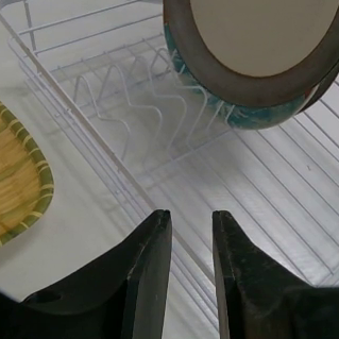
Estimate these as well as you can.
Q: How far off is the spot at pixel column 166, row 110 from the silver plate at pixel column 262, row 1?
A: Approximately 20.5 cm.
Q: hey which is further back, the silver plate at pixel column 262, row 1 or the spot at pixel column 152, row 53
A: The spot at pixel column 152, row 53, by depth.
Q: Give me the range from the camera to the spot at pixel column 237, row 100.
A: Approximately 38.3 cm.
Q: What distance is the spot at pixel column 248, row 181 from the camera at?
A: 47.6 cm from the camera.
